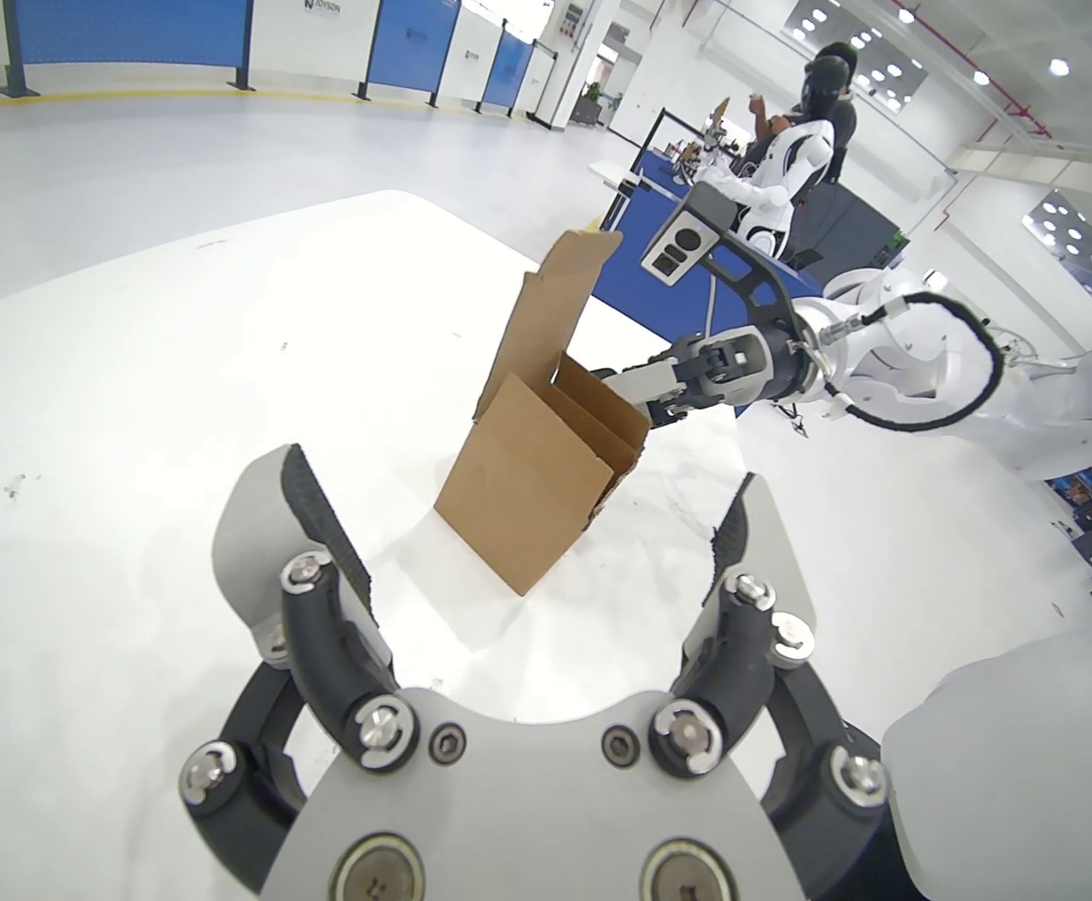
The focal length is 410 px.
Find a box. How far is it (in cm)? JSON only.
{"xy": [551, 442], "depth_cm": 20.9}
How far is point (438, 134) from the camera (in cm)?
371.1
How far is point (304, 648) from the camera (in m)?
0.07
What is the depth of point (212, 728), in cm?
15.3
